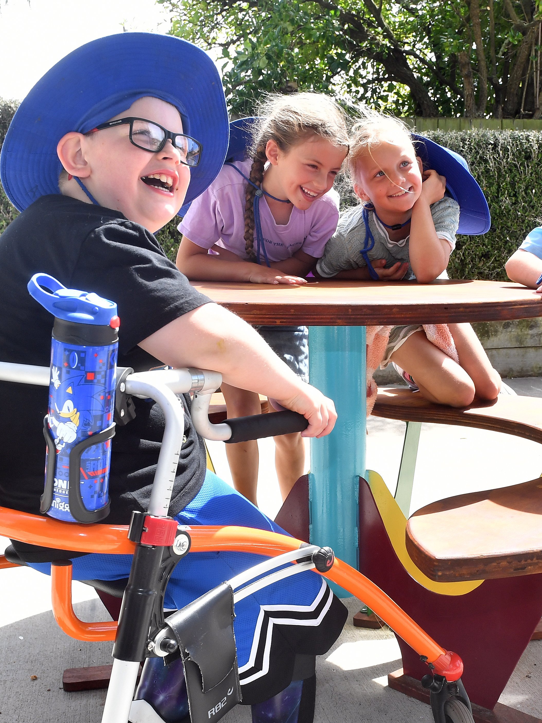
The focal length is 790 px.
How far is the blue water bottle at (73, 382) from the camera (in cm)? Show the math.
Edge pixels: (71, 288), (85, 523)
Real size ≈ 29.9 cm
Apparent size = sqrt((85 - 71)^2 + (523 - 288)^2) = 235 px
Distance from the camera = focal length * real size / apparent size = 790 * 29.9 / 235 = 100.5 cm
